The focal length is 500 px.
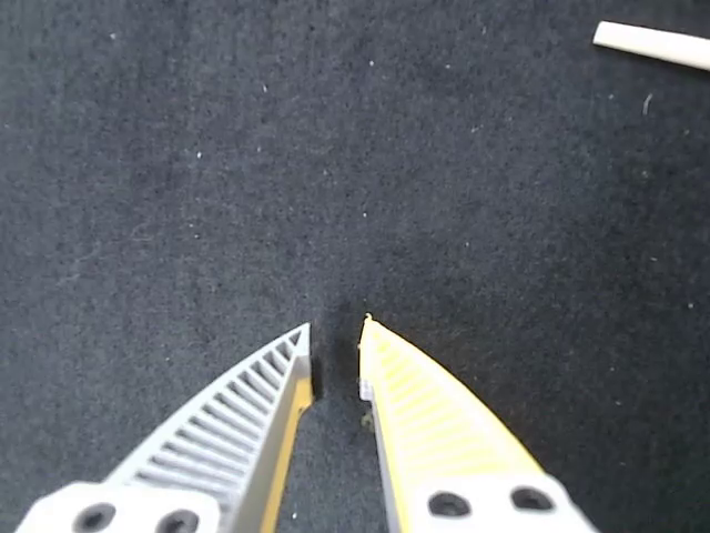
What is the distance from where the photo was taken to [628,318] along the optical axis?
116 millimetres

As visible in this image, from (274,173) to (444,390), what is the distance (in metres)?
0.065

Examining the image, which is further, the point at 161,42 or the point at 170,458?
the point at 161,42

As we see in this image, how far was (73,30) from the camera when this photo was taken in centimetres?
12.8

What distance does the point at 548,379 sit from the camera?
11.9 centimetres

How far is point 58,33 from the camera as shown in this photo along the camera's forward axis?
129mm

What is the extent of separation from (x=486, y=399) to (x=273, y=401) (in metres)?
0.054

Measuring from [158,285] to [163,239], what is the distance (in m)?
0.012

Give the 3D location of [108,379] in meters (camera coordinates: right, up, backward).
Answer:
(-0.062, -0.032, -0.135)

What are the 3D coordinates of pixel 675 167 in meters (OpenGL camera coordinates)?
(0.074, 0.021, -0.112)

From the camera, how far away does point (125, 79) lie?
127 millimetres

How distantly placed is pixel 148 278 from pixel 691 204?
0.130 meters

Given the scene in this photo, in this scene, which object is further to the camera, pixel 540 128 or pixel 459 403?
pixel 540 128

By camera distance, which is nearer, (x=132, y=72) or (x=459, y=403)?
(x=459, y=403)

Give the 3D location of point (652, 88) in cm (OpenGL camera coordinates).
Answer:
(6.8, 3.8, -11.2)

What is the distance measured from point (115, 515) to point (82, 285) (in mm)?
81

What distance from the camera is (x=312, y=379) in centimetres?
12.5

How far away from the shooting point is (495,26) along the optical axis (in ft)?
0.376

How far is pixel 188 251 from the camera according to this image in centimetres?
12.9

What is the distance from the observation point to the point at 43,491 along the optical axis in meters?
0.140

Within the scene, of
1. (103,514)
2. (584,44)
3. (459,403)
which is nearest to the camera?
(103,514)

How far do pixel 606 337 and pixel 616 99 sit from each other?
0.054 metres

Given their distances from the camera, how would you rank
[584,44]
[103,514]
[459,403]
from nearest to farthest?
[103,514] → [459,403] → [584,44]
